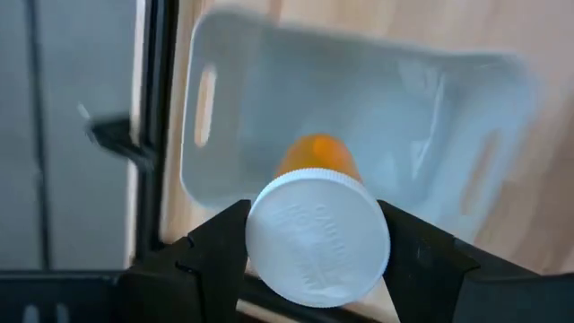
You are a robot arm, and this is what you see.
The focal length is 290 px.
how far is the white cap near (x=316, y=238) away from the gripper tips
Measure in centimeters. 2.1 centimeters
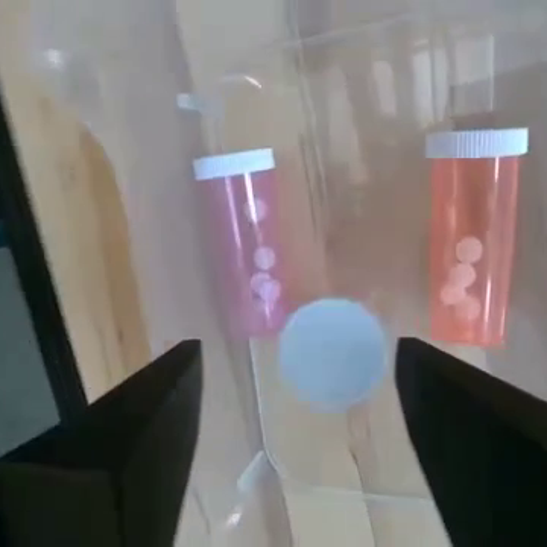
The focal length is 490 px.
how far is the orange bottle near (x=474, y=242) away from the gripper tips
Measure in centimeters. 8.4 centimeters
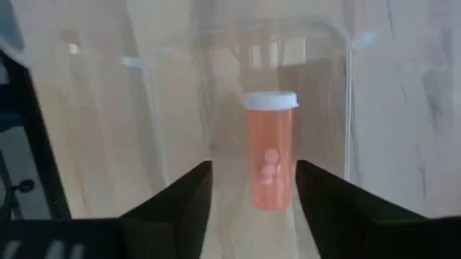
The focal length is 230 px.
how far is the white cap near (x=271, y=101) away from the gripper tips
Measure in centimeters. 3.5 centimeters
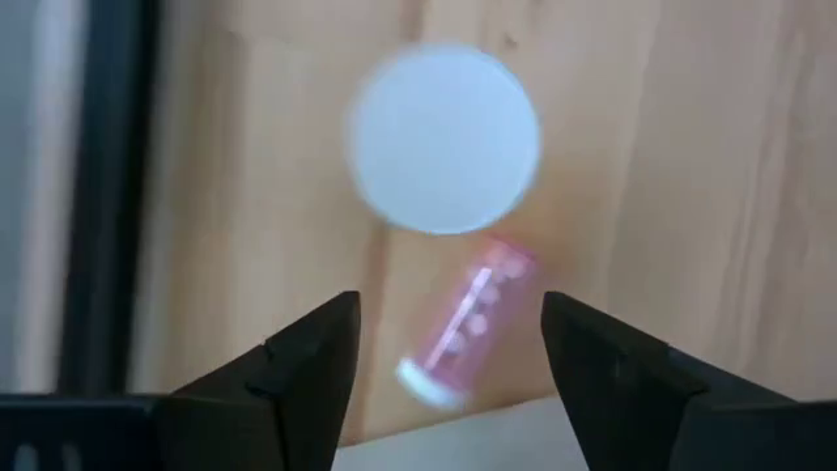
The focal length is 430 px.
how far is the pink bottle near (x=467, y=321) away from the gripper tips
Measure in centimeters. 6.3 centimeters
